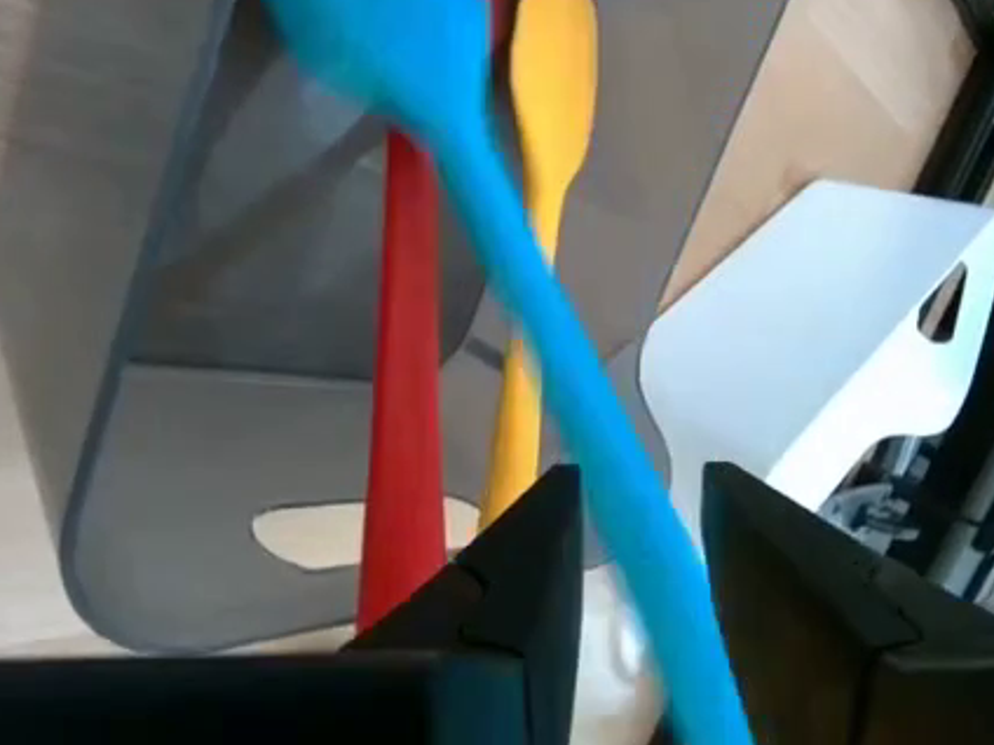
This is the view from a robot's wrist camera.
[request] How far in front of the tool tip does the blue spoon seen at (373,22) sit along the gripper's axis, ignoring sideways offset?
(A) 4.2cm
(B) 7.5cm
(C) 13.2cm
[reply] (A) 4.2cm
[request] For the hand to aim right at the blue spoon seen at (373,22), up or down according to its camera?
(A) down
(B) up
[reply] (B) up
[request] fingertip offset to the red utensil seen at (406,397) in gripper frame?
(A) 3.7cm to the right, then 0.6cm up, then 2.0cm forward
(B) 3.7cm to the left, then 0.6cm up, then 2.0cm forward
[reply] (B) 3.7cm to the left, then 0.6cm up, then 2.0cm forward
[request] How far is the blue spoon seen at (373,22) laterally from where the fingertips are?
(A) 4.3cm to the right
(B) 4.3cm to the left
[reply] (B) 4.3cm to the left
